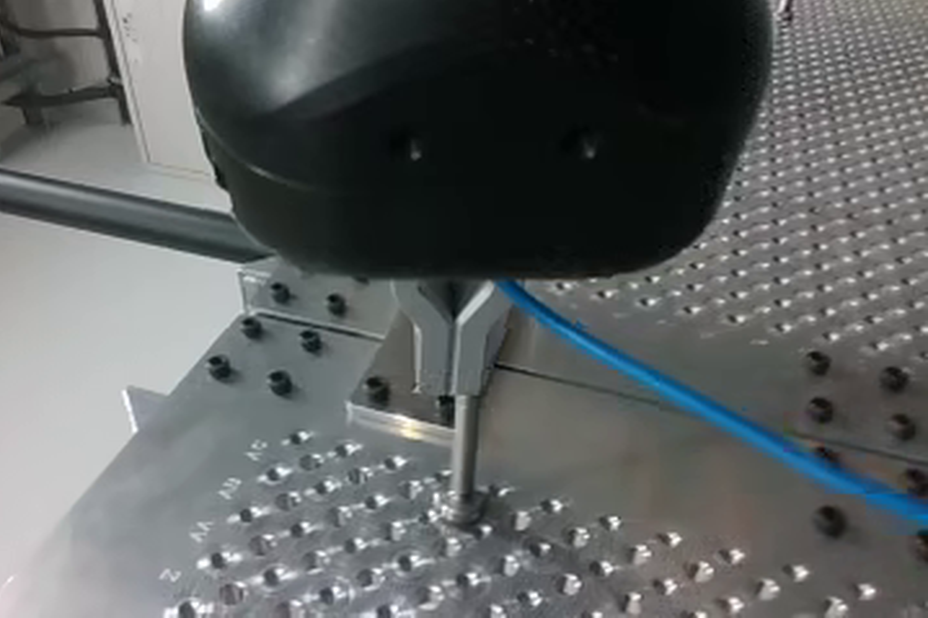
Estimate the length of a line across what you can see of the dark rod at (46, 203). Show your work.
Physical span ≈ 3.0 cm
Endpoints: (43, 221), (52, 178)
Span in the image = √((52 - 43)² + (221 - 178)²) = 44 px
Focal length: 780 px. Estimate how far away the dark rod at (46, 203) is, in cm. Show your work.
Depth = focal length · physical span / span in the image = 780 · 3.0 / 44 = 53.2 cm
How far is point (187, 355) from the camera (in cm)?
141.0
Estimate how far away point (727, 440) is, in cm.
30.9
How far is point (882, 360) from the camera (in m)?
0.35
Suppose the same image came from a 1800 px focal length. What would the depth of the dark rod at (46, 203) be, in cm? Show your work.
Depth = focal length · physical span / span in the image = 1800 · 3.0 / 44 = 122.7 cm
